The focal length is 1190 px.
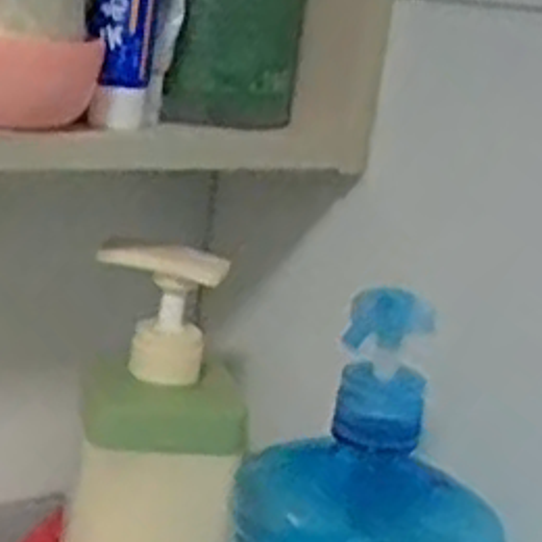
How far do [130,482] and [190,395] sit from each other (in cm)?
5.3

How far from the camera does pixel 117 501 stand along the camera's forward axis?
0.566 m

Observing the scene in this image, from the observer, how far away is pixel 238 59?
1.882 feet

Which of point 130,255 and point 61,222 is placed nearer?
point 130,255

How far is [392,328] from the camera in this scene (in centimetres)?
47.7

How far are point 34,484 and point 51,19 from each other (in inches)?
10.94

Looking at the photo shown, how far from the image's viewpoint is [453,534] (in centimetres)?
47.9

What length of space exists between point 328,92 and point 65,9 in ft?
0.576

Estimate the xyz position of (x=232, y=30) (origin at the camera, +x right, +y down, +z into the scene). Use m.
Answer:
(-0.019, -0.112, 0.568)

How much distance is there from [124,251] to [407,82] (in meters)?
0.163

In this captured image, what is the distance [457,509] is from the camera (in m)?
0.484

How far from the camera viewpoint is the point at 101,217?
62.7 centimetres

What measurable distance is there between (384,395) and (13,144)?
0.178 metres

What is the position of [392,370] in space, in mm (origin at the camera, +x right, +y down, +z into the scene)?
(48, 40, 487)

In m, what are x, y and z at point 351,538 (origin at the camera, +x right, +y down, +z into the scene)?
(0.032, 0.106, 0.474)

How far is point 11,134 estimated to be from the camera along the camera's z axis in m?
0.473

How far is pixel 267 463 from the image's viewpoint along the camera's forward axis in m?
0.494

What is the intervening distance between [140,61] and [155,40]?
14 millimetres

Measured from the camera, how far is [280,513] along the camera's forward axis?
0.482 m
